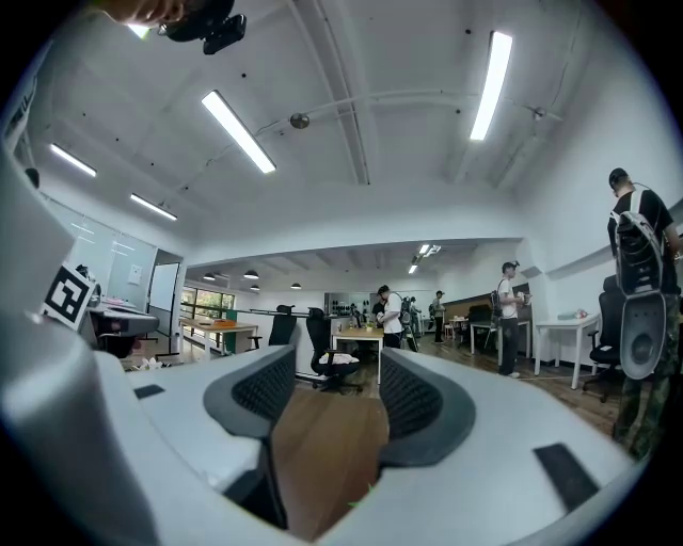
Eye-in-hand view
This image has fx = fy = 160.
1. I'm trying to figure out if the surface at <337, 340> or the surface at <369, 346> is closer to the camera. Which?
the surface at <337, 340>
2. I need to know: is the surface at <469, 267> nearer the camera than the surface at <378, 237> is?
no
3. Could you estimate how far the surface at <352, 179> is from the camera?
287 cm
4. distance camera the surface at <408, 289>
505 cm
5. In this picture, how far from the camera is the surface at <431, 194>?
241 cm
